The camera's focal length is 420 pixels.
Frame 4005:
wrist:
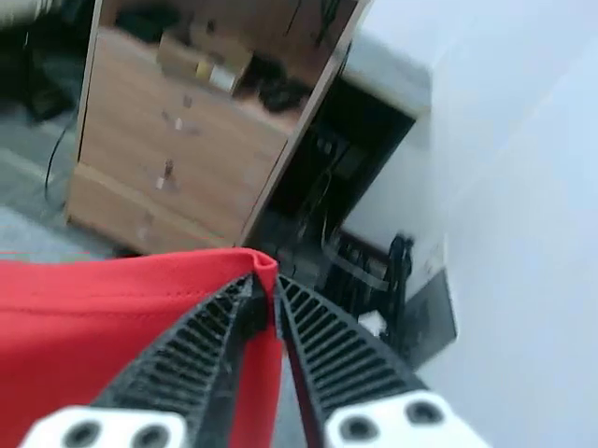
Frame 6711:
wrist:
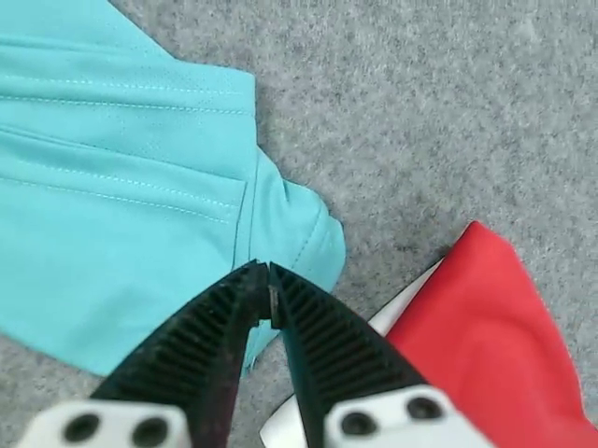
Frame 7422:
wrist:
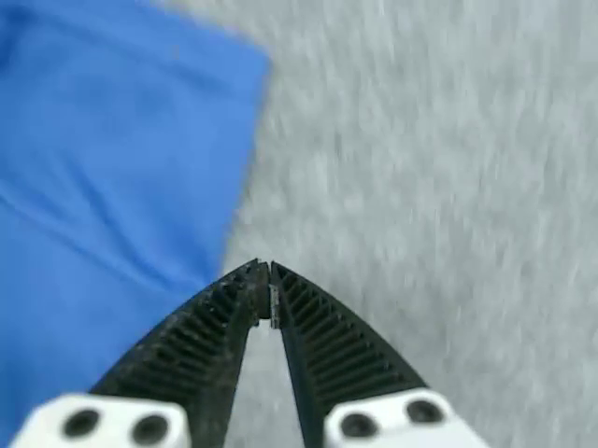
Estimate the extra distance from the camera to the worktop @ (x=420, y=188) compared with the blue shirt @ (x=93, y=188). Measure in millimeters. 26 mm
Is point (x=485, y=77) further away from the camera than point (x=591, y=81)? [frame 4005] Yes
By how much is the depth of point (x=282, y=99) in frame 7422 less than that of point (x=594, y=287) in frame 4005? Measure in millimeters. 522 mm
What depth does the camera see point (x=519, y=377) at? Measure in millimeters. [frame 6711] 198 mm
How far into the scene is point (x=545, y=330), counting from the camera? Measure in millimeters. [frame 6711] 198 mm
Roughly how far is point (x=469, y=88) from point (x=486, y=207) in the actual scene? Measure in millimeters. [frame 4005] 408 mm
